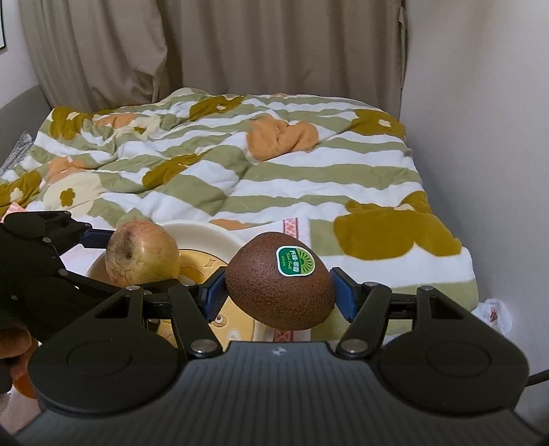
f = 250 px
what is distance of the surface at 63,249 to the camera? Approx. 6.0 inches
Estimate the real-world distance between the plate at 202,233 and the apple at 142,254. Approx. 2.9 inches
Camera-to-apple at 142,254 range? Approx. 7.5 inches
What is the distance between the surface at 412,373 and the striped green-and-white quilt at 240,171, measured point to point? Approx. 26.2 inches
